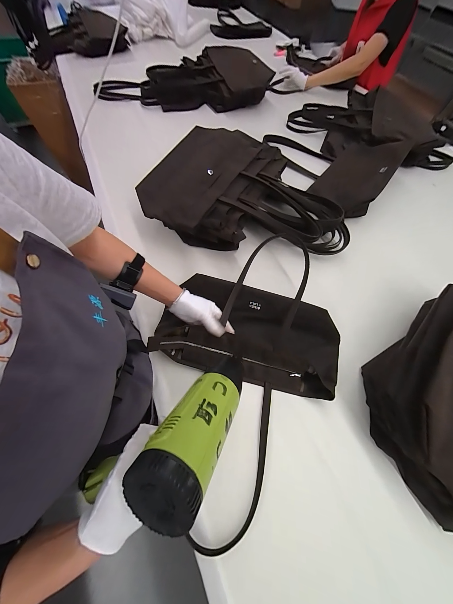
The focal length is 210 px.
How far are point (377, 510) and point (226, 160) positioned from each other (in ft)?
2.98

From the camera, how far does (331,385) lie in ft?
1.40

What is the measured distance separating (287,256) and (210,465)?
54.9 cm

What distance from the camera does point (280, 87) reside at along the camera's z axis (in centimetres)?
102.8

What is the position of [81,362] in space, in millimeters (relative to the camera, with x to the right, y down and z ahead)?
(-144, 60, 205)

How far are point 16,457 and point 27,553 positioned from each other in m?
0.14

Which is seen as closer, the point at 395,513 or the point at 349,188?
the point at 395,513

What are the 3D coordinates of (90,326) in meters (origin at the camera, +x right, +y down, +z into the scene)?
(-0.143, 0.026, 0.218)

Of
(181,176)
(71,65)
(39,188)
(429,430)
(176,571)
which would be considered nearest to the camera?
(39,188)

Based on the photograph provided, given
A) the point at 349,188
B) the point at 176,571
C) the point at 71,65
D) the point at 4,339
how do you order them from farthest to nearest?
1. the point at 71,65
2. the point at 176,571
3. the point at 349,188
4. the point at 4,339

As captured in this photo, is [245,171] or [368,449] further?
[245,171]

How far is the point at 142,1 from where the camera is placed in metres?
1.05

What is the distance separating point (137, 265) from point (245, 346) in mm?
281

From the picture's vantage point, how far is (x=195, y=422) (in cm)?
21.6

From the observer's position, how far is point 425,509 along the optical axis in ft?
1.21

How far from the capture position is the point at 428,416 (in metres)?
0.32

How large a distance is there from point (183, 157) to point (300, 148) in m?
0.51

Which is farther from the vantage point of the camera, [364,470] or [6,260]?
[364,470]

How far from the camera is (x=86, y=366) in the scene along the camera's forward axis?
21.0 centimetres

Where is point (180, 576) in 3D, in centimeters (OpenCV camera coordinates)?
(-18.4, 109.3, 82.6)

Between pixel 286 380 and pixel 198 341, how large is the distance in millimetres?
212

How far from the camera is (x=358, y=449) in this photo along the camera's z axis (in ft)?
1.40

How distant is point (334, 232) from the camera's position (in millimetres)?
600
